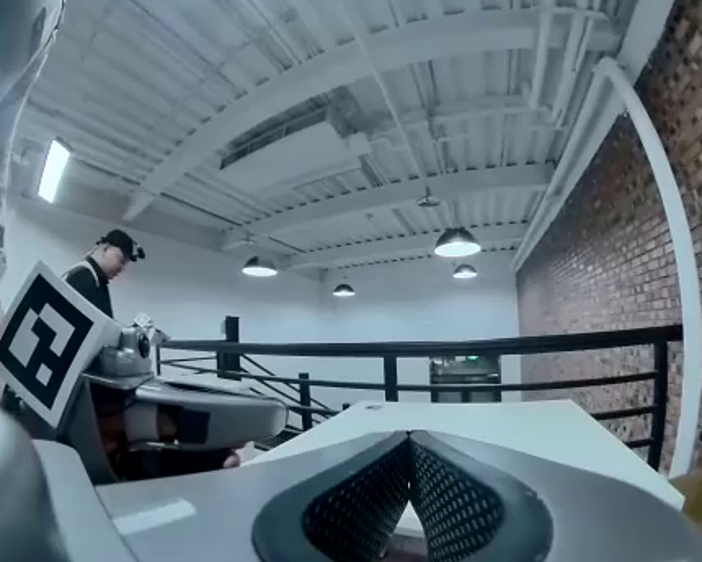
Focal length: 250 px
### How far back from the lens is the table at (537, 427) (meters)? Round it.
About 0.45 meters.

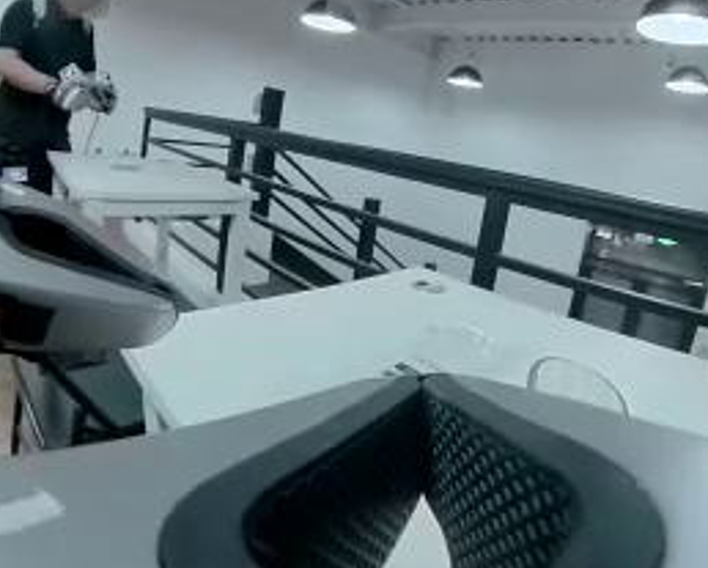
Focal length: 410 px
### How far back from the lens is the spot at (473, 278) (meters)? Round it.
About 1.12 meters.

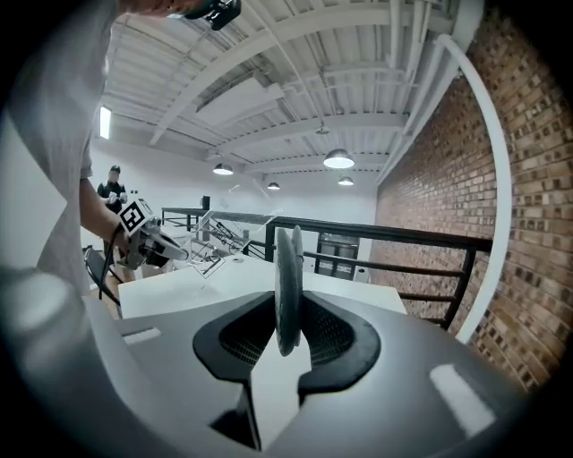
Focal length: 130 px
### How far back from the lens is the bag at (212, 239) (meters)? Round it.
About 0.31 meters.

